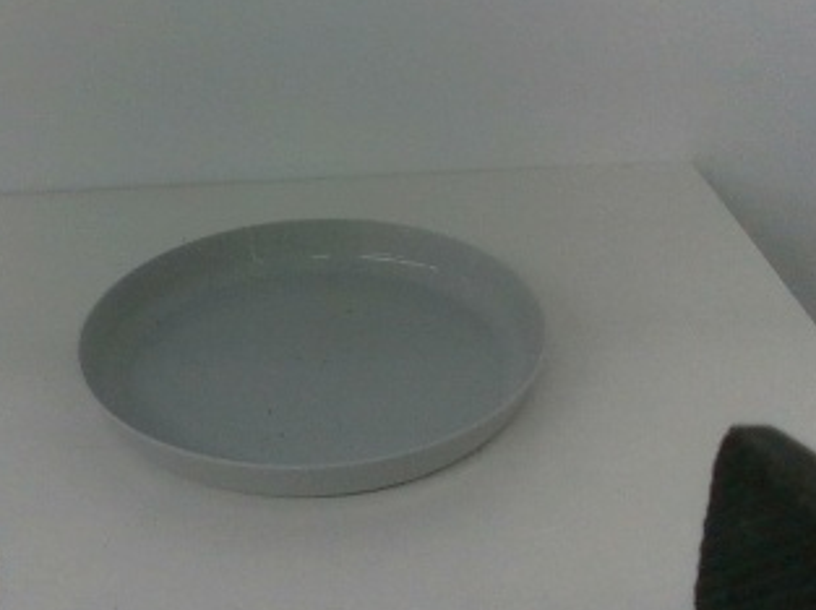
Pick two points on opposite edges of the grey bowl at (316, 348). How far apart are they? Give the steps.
Physical size ≈ 18.3 cm
Opposite edges: (82, 357), (540, 357)
Apparent size = 540 - 82 = 458 px
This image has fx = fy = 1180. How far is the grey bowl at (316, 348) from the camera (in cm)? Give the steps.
Distance from the camera = focal length · physical size / apparent size = 1180 · 18.3 / 458 = 47.1 cm
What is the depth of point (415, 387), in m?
0.47
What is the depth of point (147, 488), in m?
0.42
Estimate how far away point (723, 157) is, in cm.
65.6
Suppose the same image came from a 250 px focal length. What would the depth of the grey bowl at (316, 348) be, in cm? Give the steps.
Distance from the camera = focal length · physical size / apparent size = 250 · 18.3 / 458 = 10.0 cm
